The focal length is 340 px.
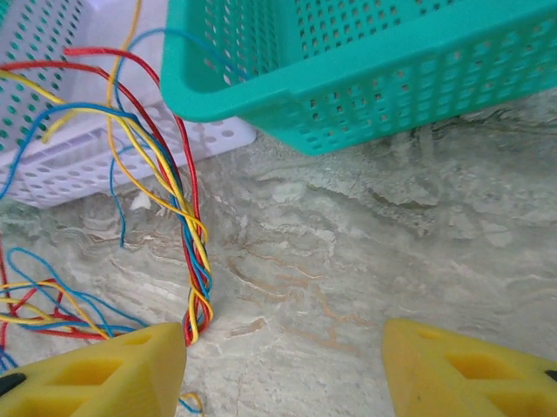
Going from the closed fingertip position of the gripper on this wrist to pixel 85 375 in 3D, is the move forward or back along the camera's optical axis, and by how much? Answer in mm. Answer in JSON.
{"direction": "back", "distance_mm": 21}

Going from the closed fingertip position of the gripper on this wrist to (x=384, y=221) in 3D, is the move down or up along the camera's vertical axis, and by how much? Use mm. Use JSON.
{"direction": "up", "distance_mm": 28}

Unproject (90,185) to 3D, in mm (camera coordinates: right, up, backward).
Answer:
(-163, 20, -290)

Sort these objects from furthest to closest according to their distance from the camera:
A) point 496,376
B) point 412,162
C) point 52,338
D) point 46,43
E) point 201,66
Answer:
point 46,43 > point 52,338 > point 412,162 > point 201,66 > point 496,376

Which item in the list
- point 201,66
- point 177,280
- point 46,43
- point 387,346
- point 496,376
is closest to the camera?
point 496,376

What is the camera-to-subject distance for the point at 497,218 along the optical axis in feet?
0.584

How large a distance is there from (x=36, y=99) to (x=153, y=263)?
25.0cm

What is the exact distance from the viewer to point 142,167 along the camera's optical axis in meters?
0.273

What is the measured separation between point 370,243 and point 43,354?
26.3cm

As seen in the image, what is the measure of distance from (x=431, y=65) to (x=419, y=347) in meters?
0.119

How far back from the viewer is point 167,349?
8.3cm

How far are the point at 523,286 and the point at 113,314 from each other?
26.0cm

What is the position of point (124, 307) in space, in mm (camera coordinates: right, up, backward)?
(-115, -73, -250)

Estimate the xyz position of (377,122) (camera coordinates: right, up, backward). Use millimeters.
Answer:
(55, 49, -191)

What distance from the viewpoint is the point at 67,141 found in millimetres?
218

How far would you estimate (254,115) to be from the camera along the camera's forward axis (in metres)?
0.161

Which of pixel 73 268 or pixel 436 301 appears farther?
pixel 73 268

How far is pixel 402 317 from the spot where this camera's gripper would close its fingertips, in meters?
0.107

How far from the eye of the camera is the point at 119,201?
296 mm

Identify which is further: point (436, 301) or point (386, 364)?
point (436, 301)

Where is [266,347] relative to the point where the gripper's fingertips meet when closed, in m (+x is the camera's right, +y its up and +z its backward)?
(-0.009, -0.046, -0.105)

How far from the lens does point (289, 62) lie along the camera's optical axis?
27.4cm

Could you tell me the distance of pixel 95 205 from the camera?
1.009ft

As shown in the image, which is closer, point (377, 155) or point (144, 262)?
point (377, 155)

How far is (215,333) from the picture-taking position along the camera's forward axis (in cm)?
21.5

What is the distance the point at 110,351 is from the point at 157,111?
0.538ft

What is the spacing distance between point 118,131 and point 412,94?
17.8 cm
